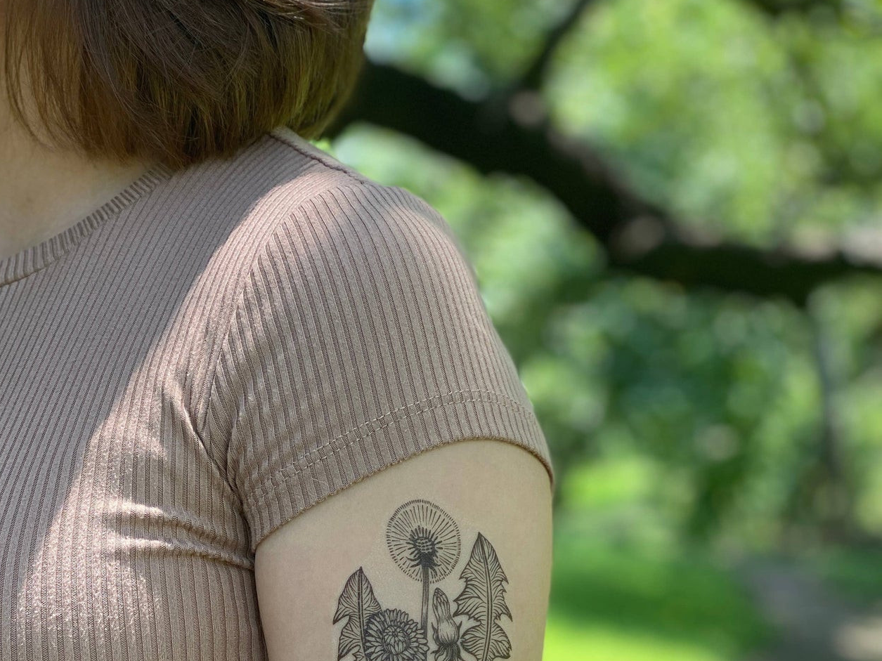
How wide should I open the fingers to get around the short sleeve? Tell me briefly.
Something like 0.134m.
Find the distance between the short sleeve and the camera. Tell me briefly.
Looks like 0.797m.
